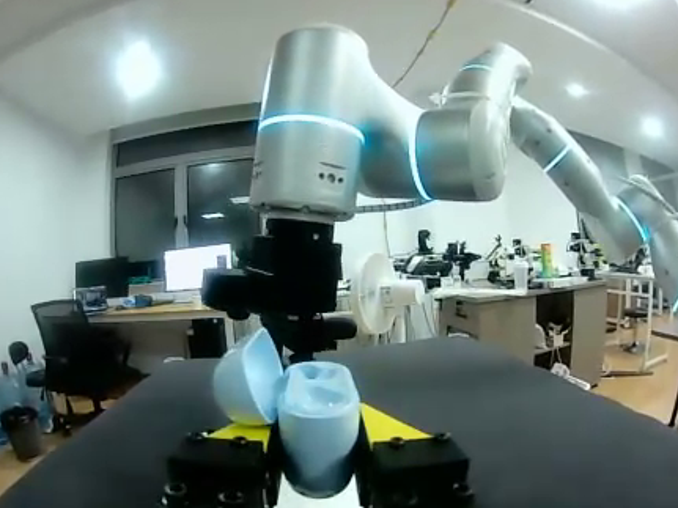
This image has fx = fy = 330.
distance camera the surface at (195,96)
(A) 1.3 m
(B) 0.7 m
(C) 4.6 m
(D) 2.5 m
(D)

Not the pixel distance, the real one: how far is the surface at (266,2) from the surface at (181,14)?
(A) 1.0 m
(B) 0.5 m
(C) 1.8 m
(B)

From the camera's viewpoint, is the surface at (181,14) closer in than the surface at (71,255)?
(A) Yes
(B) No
(A)

